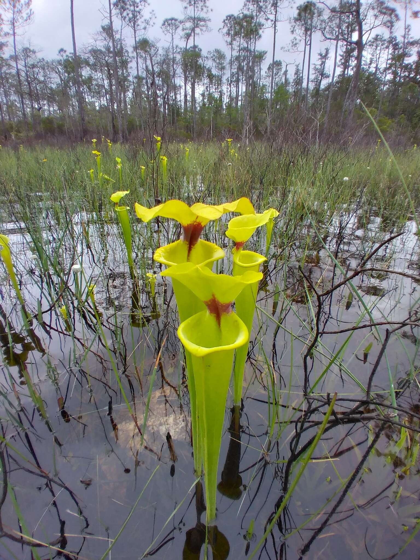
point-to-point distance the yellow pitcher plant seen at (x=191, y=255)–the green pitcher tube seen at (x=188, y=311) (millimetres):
89
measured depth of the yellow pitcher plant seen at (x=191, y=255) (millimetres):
526
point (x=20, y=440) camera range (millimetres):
660
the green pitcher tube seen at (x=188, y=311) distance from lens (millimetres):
507
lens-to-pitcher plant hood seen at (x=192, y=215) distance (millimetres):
481
